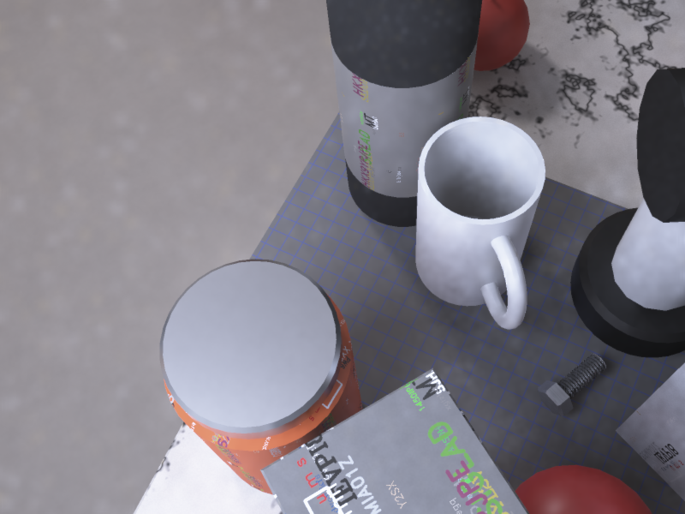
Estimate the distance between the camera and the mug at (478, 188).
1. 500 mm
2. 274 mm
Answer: 1. 500 mm
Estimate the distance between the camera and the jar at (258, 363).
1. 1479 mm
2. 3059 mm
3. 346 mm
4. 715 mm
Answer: 3. 346 mm
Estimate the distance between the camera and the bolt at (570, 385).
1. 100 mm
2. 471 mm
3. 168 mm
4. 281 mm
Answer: 2. 471 mm
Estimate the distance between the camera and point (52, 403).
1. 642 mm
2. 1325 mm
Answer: 2. 1325 mm
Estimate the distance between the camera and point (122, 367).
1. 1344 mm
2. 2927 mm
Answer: 1. 1344 mm
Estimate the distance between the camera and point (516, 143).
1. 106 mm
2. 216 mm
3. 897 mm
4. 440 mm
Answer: 4. 440 mm
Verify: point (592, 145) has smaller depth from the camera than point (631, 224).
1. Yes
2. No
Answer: 2. No
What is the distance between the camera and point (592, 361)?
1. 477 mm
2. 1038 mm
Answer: 1. 477 mm
